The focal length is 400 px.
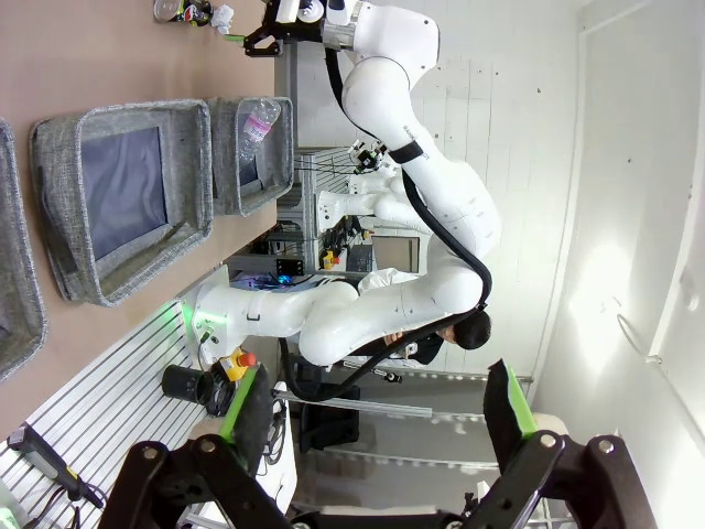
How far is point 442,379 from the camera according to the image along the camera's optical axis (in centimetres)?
406.9

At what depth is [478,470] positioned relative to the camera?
9.744ft

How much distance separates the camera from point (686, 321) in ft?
4.85

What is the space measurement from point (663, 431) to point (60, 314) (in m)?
2.41

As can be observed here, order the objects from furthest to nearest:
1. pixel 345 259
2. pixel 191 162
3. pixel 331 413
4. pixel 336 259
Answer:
pixel 331 413, pixel 345 259, pixel 336 259, pixel 191 162

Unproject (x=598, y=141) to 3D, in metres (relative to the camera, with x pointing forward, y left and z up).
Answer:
(2.527, -1.843, 0.975)

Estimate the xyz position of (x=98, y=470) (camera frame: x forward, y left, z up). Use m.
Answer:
(0.589, 0.495, -0.385)

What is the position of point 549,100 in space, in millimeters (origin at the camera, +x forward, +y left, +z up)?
(2838, -1607, 1404)

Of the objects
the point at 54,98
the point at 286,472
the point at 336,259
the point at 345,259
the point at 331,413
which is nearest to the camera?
the point at 54,98

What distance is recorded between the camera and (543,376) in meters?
3.63

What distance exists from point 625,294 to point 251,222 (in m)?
2.33

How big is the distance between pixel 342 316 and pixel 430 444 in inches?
114.48

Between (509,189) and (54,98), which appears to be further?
(509,189)

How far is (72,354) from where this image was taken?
41.1cm

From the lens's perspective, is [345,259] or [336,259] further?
[345,259]

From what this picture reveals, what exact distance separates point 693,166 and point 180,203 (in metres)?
2.15

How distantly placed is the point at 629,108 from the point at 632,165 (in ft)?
1.28

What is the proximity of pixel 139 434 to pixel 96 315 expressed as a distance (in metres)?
0.42

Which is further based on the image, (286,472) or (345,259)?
(345,259)

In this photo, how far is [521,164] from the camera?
3078 millimetres

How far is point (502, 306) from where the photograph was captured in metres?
3.58

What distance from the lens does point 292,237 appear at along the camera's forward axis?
7.450 ft

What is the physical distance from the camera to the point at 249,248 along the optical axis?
2394 mm
